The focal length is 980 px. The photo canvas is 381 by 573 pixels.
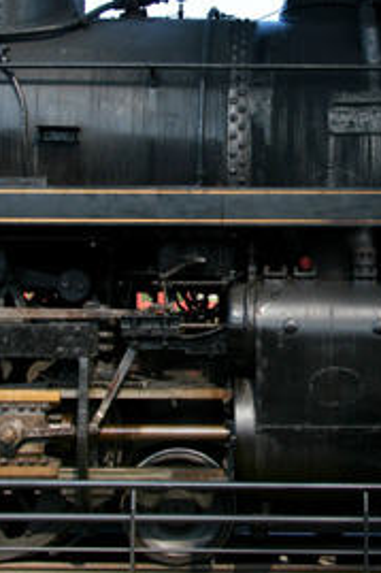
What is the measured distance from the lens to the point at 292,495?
6.84 m

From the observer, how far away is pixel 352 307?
6789 mm

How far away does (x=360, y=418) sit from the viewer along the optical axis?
673cm

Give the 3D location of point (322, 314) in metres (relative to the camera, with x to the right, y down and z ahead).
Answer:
(0.91, 0.19, 6.78)

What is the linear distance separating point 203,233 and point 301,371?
129 cm

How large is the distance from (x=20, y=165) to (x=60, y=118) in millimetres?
468

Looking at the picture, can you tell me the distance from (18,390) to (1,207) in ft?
4.28

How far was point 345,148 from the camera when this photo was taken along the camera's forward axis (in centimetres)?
730

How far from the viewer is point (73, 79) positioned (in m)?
7.57

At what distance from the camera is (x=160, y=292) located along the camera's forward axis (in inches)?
302

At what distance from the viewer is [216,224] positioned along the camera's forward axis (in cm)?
698

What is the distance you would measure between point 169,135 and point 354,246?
1.64m

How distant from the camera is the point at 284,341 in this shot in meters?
6.78

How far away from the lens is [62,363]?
7.55 meters

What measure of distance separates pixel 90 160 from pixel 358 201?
2088 millimetres

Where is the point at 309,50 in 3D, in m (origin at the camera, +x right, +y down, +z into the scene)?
(0.93, -1.86, 7.55)

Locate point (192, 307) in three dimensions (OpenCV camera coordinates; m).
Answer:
(0.02, 0.17, 7.98)

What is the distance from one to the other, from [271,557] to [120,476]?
1426 millimetres
